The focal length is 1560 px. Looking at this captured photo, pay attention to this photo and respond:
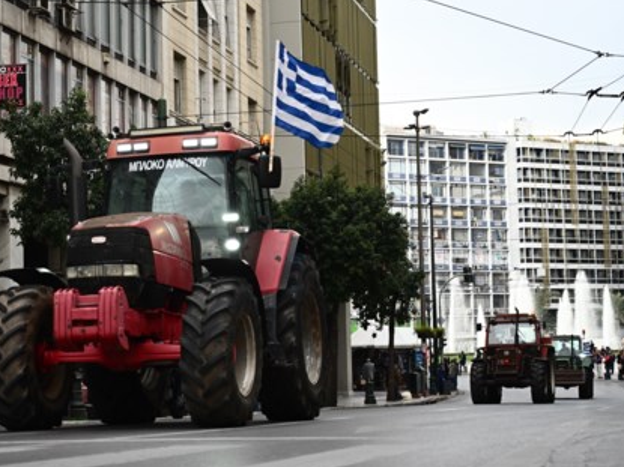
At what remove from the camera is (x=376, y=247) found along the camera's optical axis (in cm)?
4676

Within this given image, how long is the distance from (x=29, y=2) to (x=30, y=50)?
1.08 meters

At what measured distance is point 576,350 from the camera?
54558 mm

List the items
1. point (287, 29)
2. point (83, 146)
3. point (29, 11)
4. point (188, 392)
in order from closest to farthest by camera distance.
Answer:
point (188, 392) < point (83, 146) < point (29, 11) < point (287, 29)

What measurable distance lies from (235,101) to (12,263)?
2215 cm

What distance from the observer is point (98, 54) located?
3978 cm

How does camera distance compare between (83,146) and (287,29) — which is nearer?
(83,146)

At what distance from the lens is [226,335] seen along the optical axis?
50.6 ft

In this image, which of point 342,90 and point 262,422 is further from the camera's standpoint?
point 342,90

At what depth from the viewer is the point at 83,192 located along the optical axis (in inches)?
673

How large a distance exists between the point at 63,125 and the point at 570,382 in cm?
2751

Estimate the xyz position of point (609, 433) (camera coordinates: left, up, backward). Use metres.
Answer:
(-2.88, -1.94, -15.20)

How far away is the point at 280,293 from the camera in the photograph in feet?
59.8

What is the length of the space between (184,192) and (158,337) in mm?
1889

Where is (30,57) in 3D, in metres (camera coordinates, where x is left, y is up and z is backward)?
(6.37, 3.99, -35.31)

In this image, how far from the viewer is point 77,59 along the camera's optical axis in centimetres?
3811

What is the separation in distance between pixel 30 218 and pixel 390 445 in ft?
61.5

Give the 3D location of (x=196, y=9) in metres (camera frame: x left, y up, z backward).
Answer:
(3.70, 7.16, -49.99)

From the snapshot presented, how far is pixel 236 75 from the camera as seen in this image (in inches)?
2173

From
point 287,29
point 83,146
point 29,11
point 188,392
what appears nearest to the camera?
point 188,392

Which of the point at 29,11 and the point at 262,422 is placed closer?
the point at 262,422

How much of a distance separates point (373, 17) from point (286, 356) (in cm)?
6150

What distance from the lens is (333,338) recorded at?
158ft
